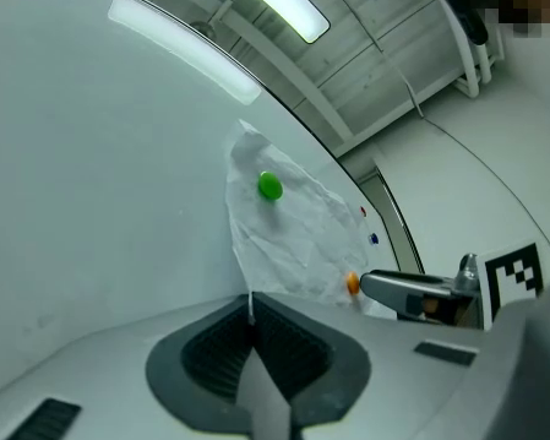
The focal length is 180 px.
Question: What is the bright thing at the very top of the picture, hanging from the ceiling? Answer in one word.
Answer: Light

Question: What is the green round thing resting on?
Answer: The green round thing is on the crumpled white sheet.

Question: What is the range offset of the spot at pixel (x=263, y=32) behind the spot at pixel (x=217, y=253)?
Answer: 32.5 in.

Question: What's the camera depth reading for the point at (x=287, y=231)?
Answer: 7.1 in.

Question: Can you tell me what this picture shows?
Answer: A tilted wrist-camera view shows a gripper near a glossy white board with a crumpled white sheet and colourful round magnets on it, with a second gripper at the right.

